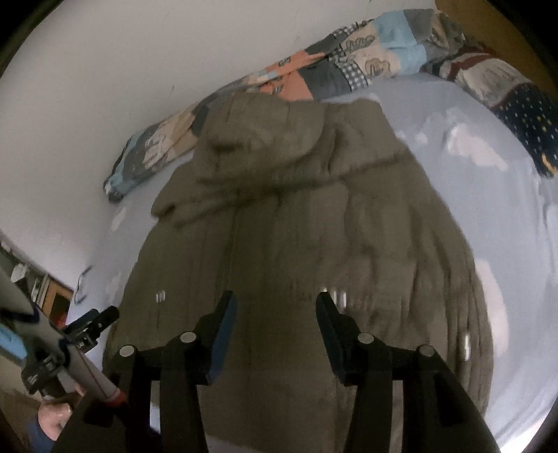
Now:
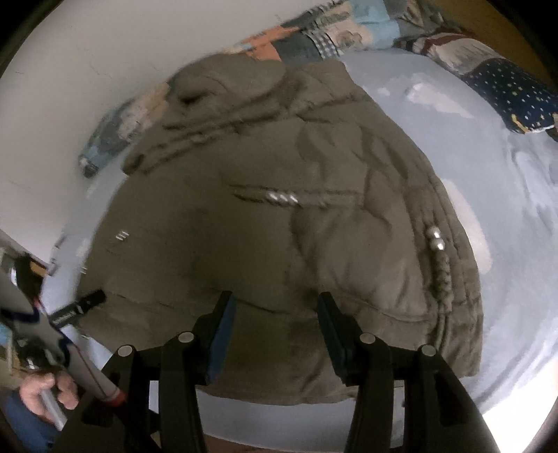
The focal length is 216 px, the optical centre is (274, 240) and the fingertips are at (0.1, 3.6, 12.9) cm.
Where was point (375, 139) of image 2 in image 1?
[423, 225]
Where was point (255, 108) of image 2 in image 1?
[295, 169]
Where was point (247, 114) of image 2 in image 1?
[287, 177]
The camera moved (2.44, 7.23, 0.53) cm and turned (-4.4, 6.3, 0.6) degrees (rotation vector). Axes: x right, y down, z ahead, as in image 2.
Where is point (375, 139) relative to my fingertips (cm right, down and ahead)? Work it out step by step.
Match in image 1: (423, 225)
Lens distortion: too large to triangulate
Depth ≈ 18.5 cm
Right of the camera ≈ 10.3 cm
Down from the camera ≈ -10.3 cm
From the fingertips = (right, down, depth) - fingertips = (10.3, -10.3, 18.5) - (0.1, 3.6, 12.9) = (10.2, -13.9, 5.6) cm
If I closed now, would that point be between the fingertips? no
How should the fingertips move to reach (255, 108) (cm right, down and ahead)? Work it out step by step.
Match in image 1: (295, 169)
Lens distortion: too large to triangulate
Depth ≈ 25.7 cm
Right of the camera ≈ -2.7 cm
Down from the camera ≈ -18.3 cm
From the fingertips = (right, down, depth) - fingertips = (-2.7, -18.3, 25.7) - (0.1, 3.6, 12.9) = (-2.8, -21.9, 12.8) cm
If I closed now, would that point be between the fingertips? no
